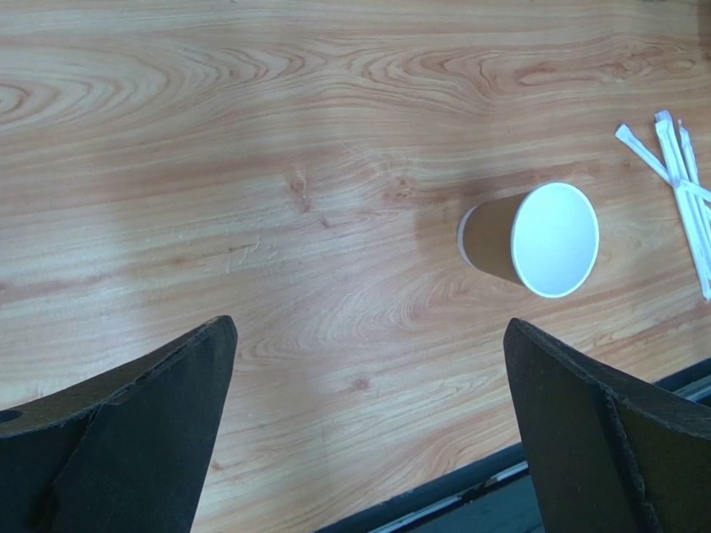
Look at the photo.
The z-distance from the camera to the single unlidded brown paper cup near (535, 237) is 0.362 metres.
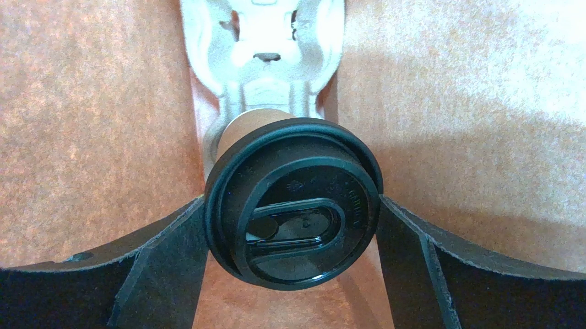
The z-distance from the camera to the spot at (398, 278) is 0.116 metres.
